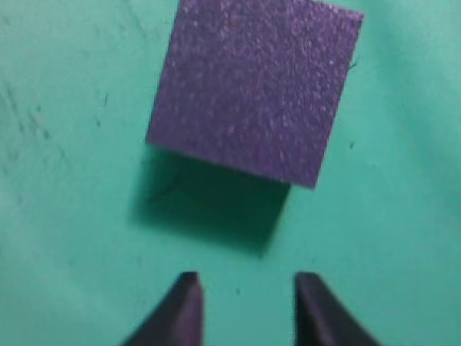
How far left/right must the TCP travel to sit in line with the cube block at column 255, row 71?
0.5 centimeters right
by how far is the cube block at column 255, row 71 above or below the gripper axis in the wrist cam image
(A) 3.1 centimeters up
(B) 3.1 centimeters down
(A)
Along the gripper's forward direction, how far do the fingertips have left to the cube block at column 255, row 71?
(A) 3.7 centimeters
(B) 1.5 centimeters
(C) 5.8 centimeters
(D) 2.4 centimeters
(C)
